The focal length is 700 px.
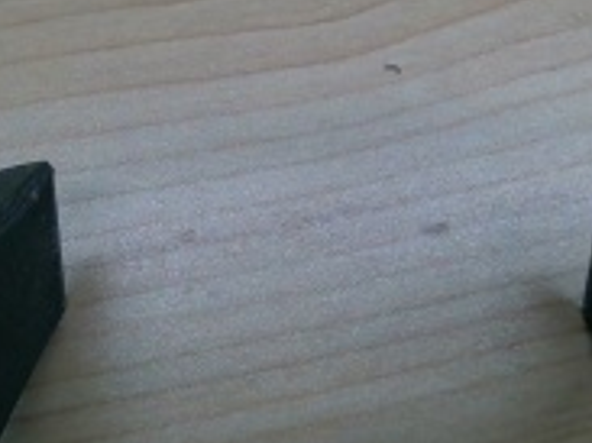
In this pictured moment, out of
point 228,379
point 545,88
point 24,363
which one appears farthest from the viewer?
point 545,88

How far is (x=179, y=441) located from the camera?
96 millimetres

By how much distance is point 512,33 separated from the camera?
128 mm

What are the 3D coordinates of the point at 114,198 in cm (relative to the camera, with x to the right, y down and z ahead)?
(-2.9, -0.4, 11.0)

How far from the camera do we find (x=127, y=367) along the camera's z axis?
0.326ft

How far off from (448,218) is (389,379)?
0.089 ft

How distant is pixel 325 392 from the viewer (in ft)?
0.327

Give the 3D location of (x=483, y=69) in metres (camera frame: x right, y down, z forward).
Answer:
(0.033, -0.027, 0.124)

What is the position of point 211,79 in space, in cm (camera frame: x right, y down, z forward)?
(-1.5, -2.5, 12.0)

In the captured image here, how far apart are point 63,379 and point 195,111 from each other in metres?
0.047

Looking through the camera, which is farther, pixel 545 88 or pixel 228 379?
pixel 545 88

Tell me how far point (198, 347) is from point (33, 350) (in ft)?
0.081

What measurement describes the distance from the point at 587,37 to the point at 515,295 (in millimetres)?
53

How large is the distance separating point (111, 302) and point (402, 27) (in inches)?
2.77

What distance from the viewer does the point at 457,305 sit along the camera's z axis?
10.6cm

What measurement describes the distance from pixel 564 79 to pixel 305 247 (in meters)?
0.056

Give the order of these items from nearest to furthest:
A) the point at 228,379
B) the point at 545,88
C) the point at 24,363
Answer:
the point at 24,363
the point at 228,379
the point at 545,88

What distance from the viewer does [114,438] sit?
0.096 meters

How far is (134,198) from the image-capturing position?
0.110 metres

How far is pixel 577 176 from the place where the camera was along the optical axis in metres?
0.116

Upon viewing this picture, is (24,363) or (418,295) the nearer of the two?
(24,363)

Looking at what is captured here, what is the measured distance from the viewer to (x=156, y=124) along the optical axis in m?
0.116

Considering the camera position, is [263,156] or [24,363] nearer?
[24,363]
